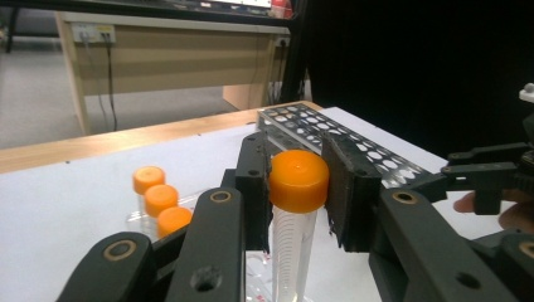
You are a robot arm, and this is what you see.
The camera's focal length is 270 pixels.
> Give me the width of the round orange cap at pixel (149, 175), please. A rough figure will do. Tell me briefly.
Looks like 20 millimetres.
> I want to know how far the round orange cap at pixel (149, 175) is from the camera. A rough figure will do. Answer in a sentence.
I'd estimate 189 millimetres.
